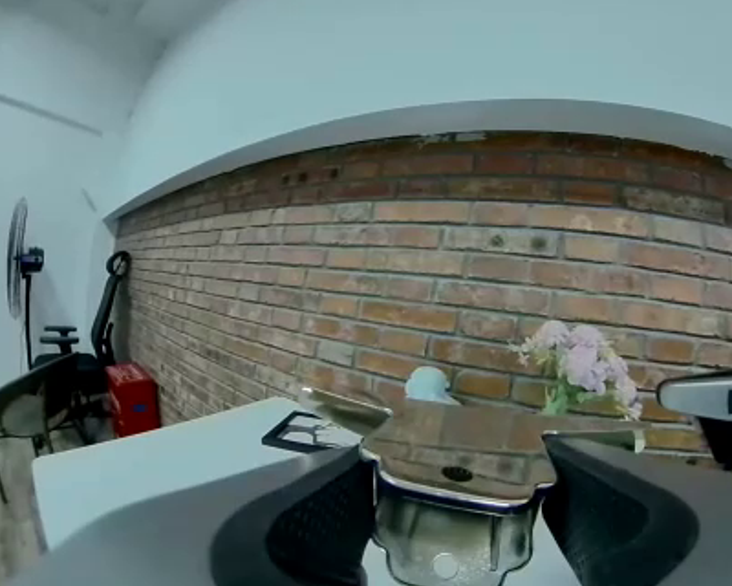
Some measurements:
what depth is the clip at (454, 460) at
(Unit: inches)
2.6in
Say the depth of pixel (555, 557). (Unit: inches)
7.8in
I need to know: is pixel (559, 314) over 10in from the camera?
yes
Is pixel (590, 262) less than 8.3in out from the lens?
no
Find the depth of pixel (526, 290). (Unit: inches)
18.3in
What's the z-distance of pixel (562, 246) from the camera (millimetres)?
432mm
